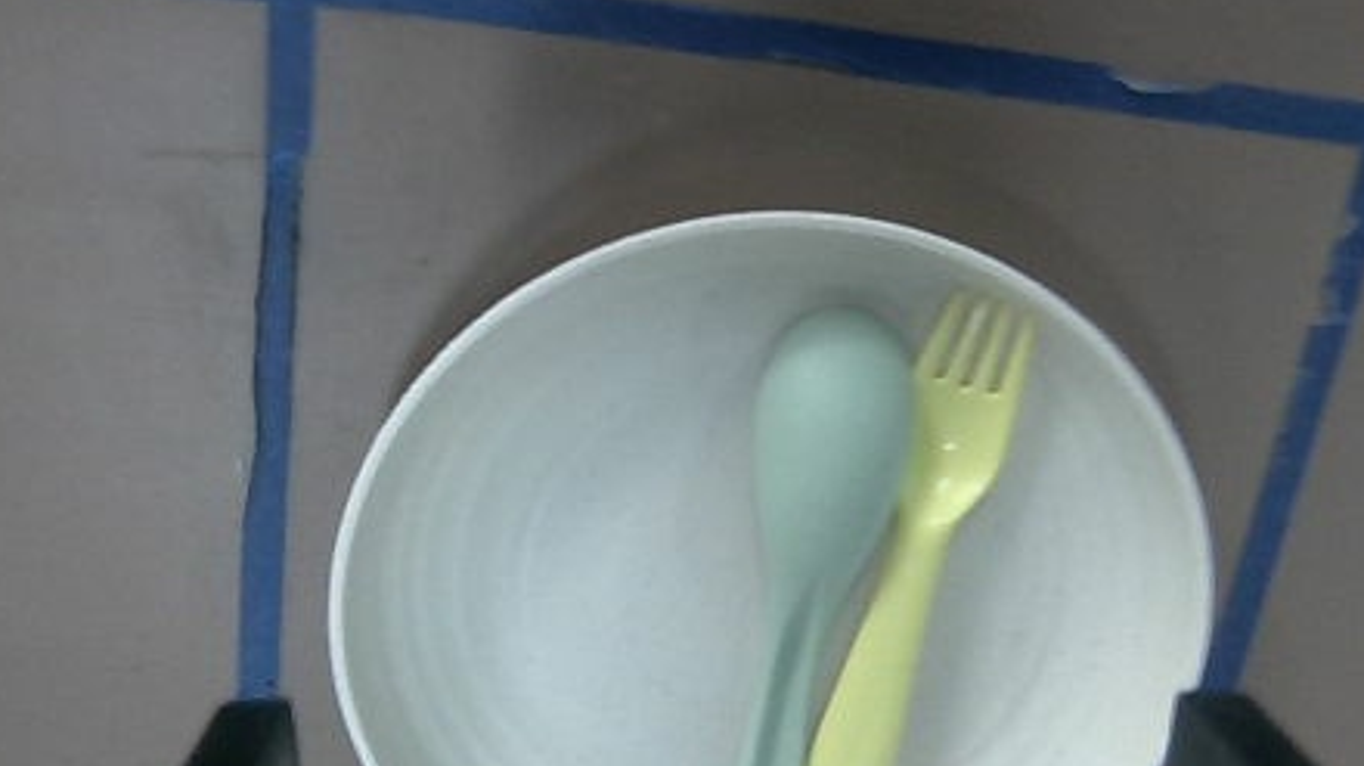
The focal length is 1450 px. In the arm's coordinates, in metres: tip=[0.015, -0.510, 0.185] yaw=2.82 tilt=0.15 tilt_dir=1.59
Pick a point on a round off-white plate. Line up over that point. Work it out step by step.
Round off-white plate: pixel (550, 634)
Going straight down, the gripper lands at: (653, 281)
Gap right in the picture ~ -0.026 m
Gap up in the picture ~ -0.088 m
Picture right, in the arm's axes = (cos(yaw), sin(yaw)) = (cos(2.82), sin(2.82)) = (-0.949, 0.316)
Picture up, in the arm's axes = (-sin(yaw), cos(yaw)) = (-0.316, -0.949)
Move = gap right * picture right + gap up * picture up = -0.026 * (-0.949, 0.316) + (-0.088) * (-0.316, -0.949) = (0.052, 0.075) m
Goal = tip + move = (0.015, -0.510) + (0.052, 0.075) = (0.067, -0.435) m
Length of the move = sqrt(0.052**2 + 0.075**2) = 0.091 m
Already lined up (within 0.02 m)? 0.091 >= 0.02, so no
